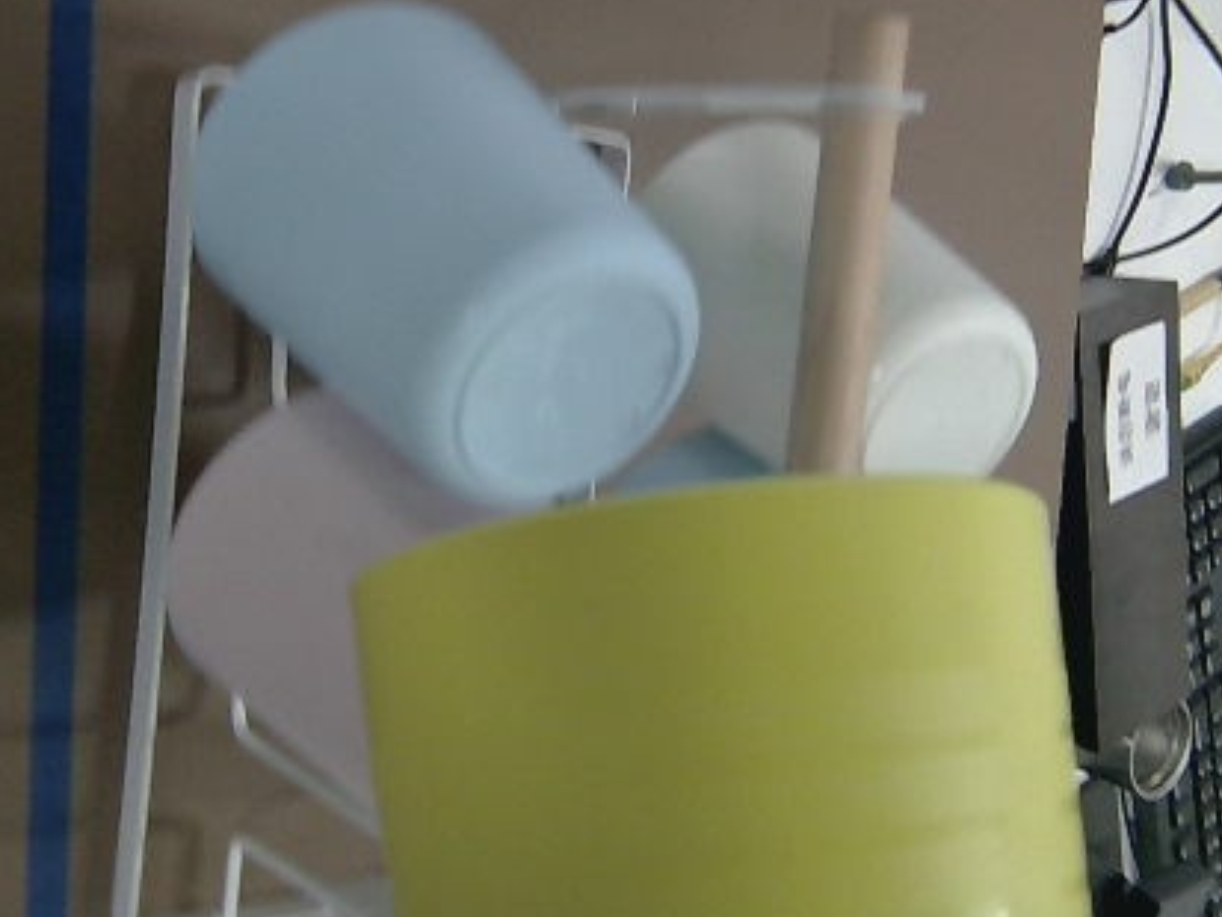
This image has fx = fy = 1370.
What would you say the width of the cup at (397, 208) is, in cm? 6.3 centimeters
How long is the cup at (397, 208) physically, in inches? Somewhere around 4.0 inches.
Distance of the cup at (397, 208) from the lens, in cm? Somewhere near 23.3 centimeters.
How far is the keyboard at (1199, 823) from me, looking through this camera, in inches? The depth is 32.9 inches.
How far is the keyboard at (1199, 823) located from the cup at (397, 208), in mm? Roughly 780 millimeters.
